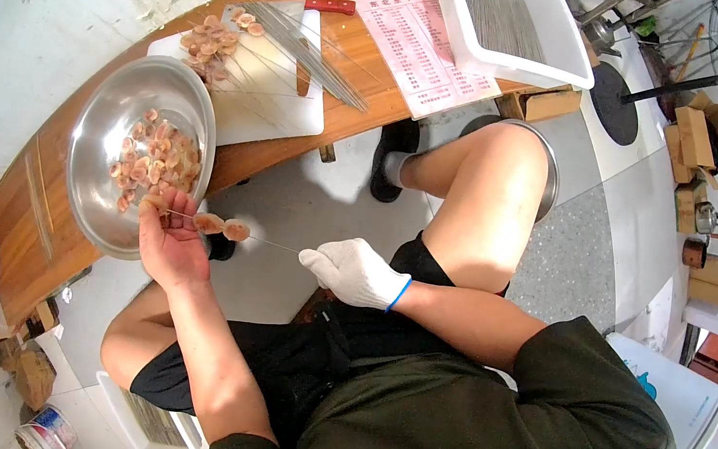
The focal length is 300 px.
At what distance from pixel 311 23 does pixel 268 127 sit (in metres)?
0.228

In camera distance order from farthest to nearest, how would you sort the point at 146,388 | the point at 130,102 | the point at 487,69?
the point at 487,69 > the point at 130,102 > the point at 146,388

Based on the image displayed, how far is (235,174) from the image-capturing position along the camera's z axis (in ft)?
1.574

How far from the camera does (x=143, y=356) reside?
0.317 meters

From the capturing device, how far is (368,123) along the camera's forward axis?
49.0 centimetres

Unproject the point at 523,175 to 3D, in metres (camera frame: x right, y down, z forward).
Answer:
(0.211, -0.066, 0.337)

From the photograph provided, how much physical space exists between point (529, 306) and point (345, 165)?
776 millimetres

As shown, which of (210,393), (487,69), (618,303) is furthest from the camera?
(618,303)

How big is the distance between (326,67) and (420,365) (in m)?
0.490

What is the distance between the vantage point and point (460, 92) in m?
0.505

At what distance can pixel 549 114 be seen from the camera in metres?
0.714

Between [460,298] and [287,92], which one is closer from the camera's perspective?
[460,298]

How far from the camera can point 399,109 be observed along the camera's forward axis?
49.5 cm

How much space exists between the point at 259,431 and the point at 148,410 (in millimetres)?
827

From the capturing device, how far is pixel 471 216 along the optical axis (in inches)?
14.71

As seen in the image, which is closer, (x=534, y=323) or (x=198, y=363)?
(x=198, y=363)

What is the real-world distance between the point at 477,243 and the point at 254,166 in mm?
376

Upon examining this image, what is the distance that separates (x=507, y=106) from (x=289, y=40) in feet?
2.182

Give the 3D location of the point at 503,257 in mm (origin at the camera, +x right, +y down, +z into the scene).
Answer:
(195, 42, 364)

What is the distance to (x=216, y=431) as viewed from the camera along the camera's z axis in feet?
0.846

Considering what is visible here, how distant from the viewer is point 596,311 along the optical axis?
3.032 ft

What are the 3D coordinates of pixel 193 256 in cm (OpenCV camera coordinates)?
(-19.3, 3.5, 30.7)
